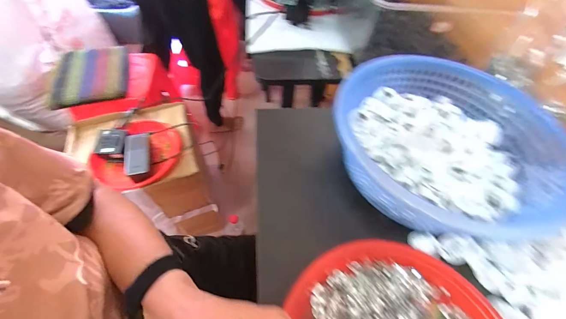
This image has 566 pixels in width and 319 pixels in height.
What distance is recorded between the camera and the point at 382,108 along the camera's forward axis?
1.242 feet

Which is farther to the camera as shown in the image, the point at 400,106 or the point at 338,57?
the point at 338,57

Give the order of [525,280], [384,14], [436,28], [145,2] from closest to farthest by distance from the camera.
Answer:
[525,280]
[436,28]
[384,14]
[145,2]

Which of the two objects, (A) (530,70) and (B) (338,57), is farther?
(B) (338,57)

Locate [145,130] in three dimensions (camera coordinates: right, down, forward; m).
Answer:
(-0.400, -0.086, 0.699)

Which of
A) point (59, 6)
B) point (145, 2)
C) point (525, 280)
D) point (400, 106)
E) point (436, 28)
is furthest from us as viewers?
point (59, 6)

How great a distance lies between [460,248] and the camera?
29.9 cm

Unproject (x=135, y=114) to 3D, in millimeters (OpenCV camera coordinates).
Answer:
(-474, -145, 769)

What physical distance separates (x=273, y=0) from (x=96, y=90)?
682 mm

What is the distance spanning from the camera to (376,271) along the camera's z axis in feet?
0.93

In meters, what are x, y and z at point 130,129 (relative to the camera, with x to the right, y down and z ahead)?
(-0.441, -0.087, 0.692)

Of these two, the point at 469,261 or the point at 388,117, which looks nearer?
the point at 469,261

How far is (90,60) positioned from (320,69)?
867mm

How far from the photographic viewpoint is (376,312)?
25.9cm

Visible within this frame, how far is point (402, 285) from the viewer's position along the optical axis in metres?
0.27

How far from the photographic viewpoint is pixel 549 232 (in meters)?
0.30

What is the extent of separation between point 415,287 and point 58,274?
0.34 metres

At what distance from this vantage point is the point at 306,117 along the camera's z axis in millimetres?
456

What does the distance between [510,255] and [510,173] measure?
4.04 inches

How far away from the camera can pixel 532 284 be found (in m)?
0.27

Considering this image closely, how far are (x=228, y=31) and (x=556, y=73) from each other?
3.650 feet

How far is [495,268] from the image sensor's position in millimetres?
288

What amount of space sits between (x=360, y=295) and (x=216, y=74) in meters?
0.91
